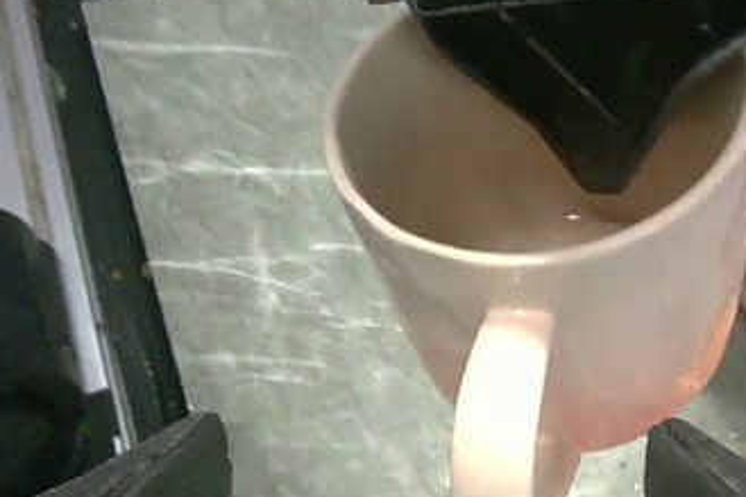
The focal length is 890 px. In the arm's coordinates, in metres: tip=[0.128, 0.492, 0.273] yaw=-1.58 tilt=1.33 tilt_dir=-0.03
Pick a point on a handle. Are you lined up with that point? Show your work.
Handle: pixel (511, 468)
Where the gripper would land, going straight down: (452, 425)
Gap right in the picture ~ 0.010 m
Gap up in the picture ~ -0.007 m
Picture right, in the arm's axes = (cos(yaw), sin(yaw)) = (cos(-1.58), sin(-1.58)) = (-0.009, -1.000)
Picture up, in the arm's axes = (-sin(yaw), cos(yaw)) = (1.000, -0.009)
Move = gap right * picture right + gap up * picture up = 0.010 * (-0.009, -1.000) + (-0.007) * (1.000, -0.009) = (-0.007, -0.010) m
Target = tip + move = (0.128, 0.492) + (-0.007, -0.010) = (0.121, 0.482) m
Length of the move = sqrt((-0.007)**2 + (-0.010)**2) = 0.012 m
Lined up (within 0.02 m)? 0.012 < 0.02, so yes
